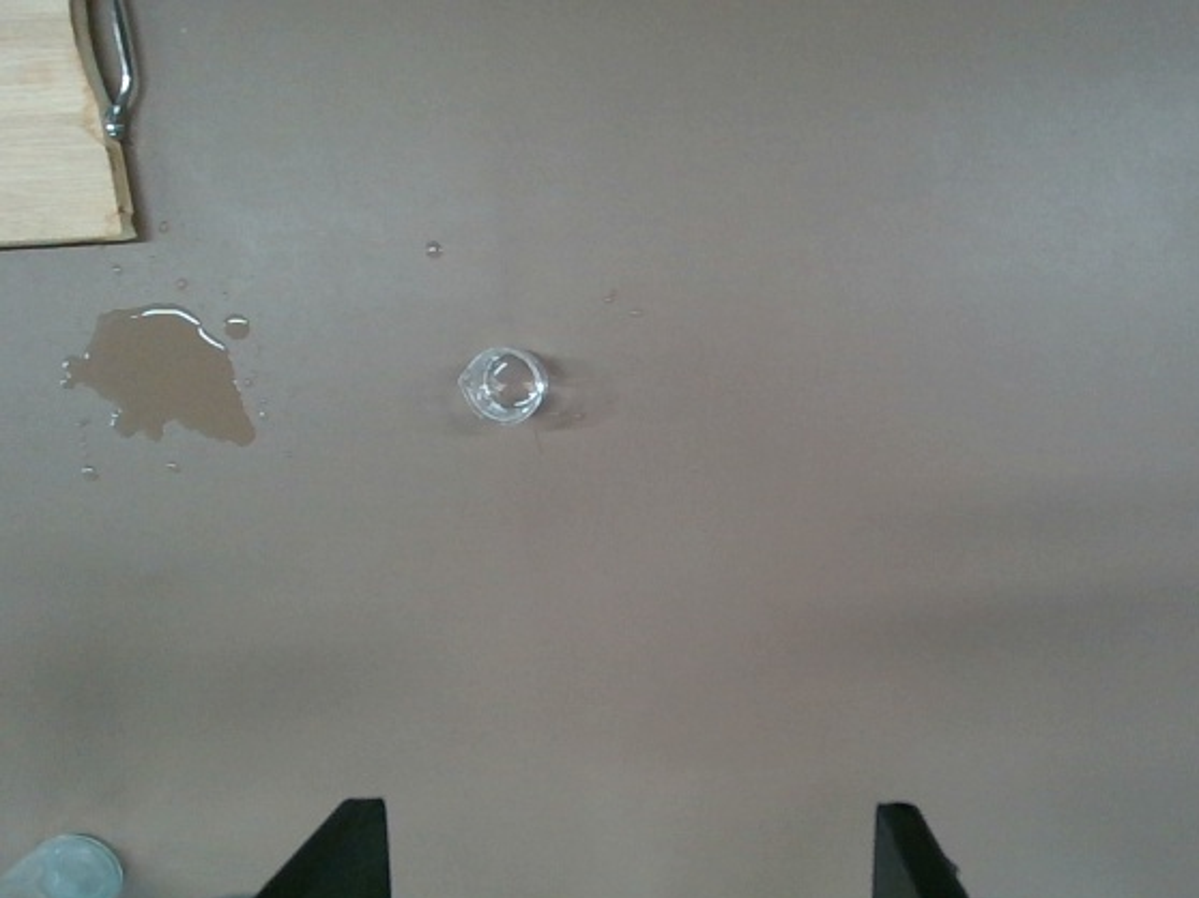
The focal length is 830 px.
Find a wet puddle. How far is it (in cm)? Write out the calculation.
Location: (164, 377)
Endpoints: (65, 364), (234, 377)
Span in pixels = √((234 - 65)² + (377 - 364)²) = 169 px
Actual span ≈ 11.6 cm
Distance = focal length · actual span / span in pixels = 830 · 11.6 / 169 = 57.0 cm
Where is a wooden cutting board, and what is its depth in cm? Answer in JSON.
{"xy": [54, 129], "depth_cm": 51.8}
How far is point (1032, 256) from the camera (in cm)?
56.6
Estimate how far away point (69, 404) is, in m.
0.574
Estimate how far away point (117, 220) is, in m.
0.530
